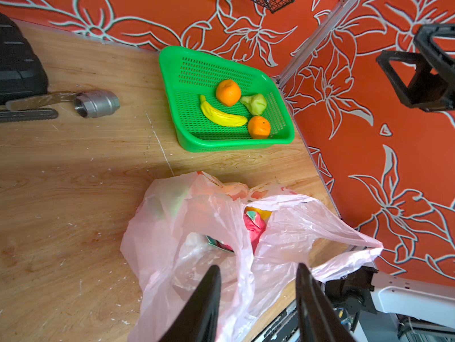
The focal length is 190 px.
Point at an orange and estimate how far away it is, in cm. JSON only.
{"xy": [228, 91], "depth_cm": 58.4}
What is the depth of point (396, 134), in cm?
63.2
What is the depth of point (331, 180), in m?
0.819
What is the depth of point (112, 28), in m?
0.472
